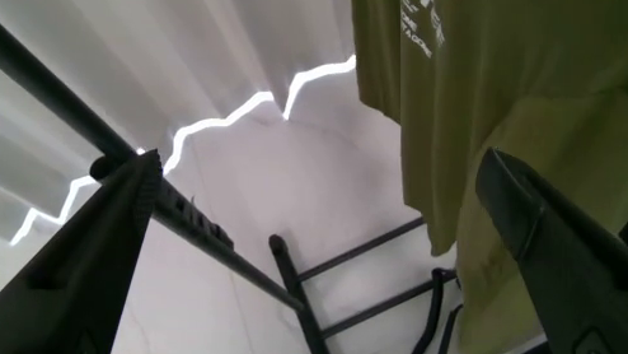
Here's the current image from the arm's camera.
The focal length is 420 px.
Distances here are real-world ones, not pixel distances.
the spot at pixel (322, 77) to the spot at pixel (221, 59) straight line: 0.33 metres
the spot at pixel (88, 85) to the spot at pixel (240, 0) straight line: 0.43 metres
the spot at pixel (221, 59) range from camera: 1.11 metres
viewer distance to the spot at pixel (188, 163): 1.24 metres
